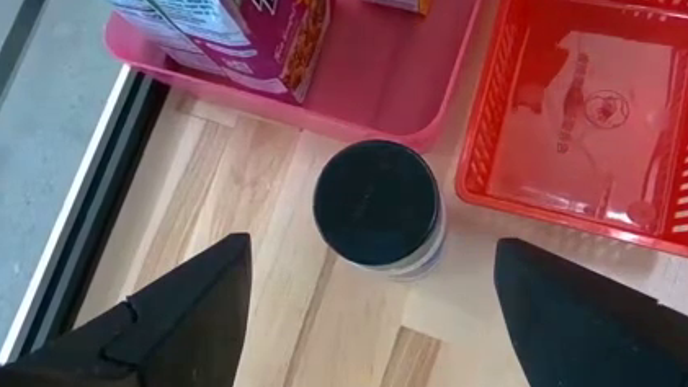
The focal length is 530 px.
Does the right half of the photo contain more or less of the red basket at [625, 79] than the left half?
more
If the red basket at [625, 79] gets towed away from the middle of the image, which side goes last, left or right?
left
